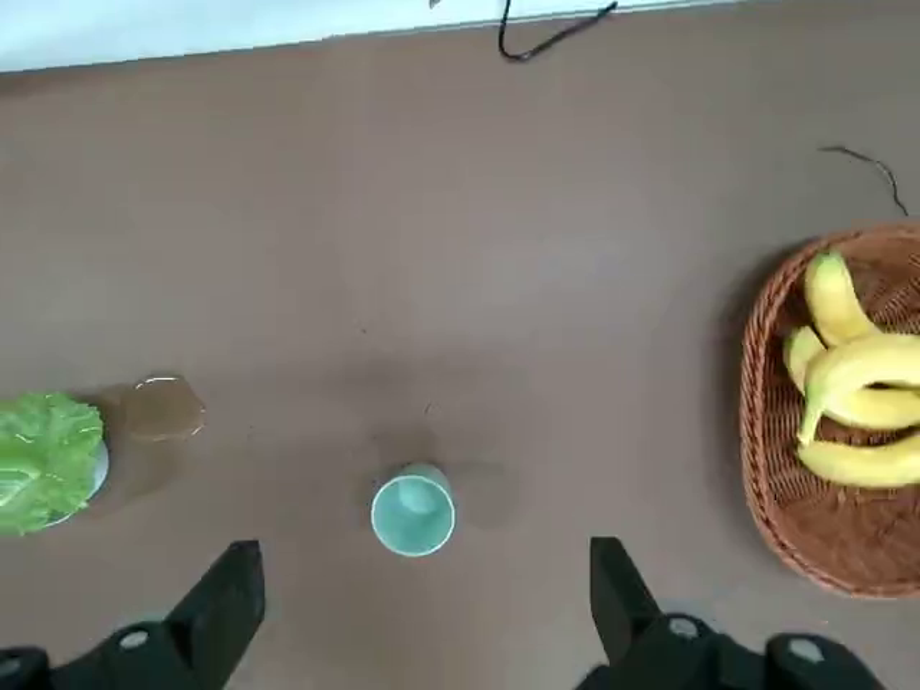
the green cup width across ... 82 mm
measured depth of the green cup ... 562 mm
